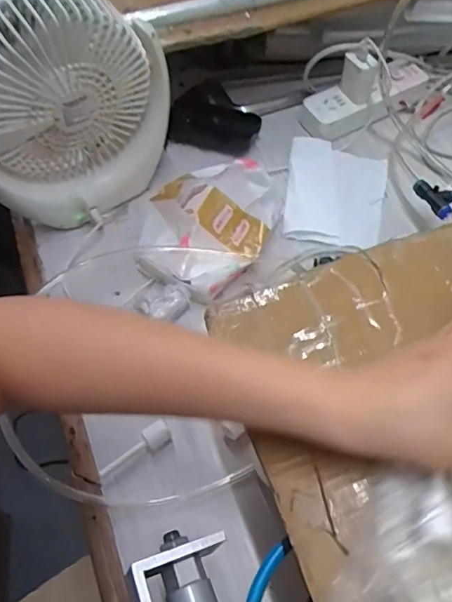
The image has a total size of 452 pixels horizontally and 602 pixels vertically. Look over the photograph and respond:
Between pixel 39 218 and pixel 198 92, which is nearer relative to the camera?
pixel 39 218

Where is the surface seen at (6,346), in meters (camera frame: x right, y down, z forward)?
(-0.118, 0.025, 0.268)

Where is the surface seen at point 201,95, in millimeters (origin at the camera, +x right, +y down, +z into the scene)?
(-31, -262, 657)

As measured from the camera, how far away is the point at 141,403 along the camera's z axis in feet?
0.895

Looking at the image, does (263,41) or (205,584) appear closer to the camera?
(205,584)

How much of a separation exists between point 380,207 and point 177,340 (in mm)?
366

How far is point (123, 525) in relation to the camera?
0.388 meters

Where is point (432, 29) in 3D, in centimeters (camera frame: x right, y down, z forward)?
(25.9, -33.8, 63.9)

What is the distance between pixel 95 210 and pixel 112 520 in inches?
12.42

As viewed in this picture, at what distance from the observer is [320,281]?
351mm

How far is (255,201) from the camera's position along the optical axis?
490 mm

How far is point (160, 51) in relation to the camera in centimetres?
48.0

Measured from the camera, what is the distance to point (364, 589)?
0.719 ft

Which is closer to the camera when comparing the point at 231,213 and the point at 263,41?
the point at 231,213

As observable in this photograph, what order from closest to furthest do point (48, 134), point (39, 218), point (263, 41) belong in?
point (48, 134) < point (39, 218) < point (263, 41)

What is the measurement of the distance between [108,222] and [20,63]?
0.182 metres

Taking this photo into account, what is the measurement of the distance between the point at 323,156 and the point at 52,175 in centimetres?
30.4

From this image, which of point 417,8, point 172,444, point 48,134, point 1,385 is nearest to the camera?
point 1,385

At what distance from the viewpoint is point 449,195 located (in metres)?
0.507

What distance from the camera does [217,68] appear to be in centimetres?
68.6

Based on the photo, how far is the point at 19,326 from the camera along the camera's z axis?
0.271 meters

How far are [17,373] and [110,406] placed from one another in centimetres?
5.2

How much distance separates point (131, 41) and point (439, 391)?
393 millimetres
